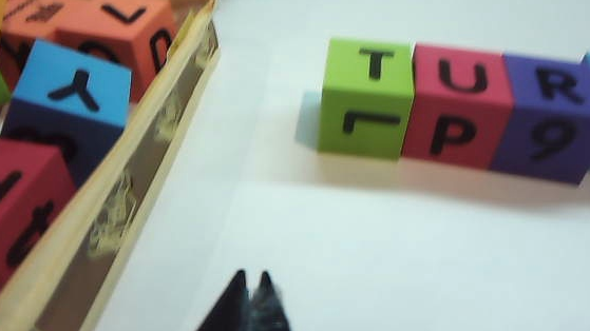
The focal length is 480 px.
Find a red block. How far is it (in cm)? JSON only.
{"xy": [463, 102], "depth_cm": 25.2}
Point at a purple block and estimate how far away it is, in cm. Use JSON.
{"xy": [562, 118], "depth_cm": 24.7}
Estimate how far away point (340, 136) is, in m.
0.277
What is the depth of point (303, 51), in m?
0.374
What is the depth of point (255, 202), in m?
0.258
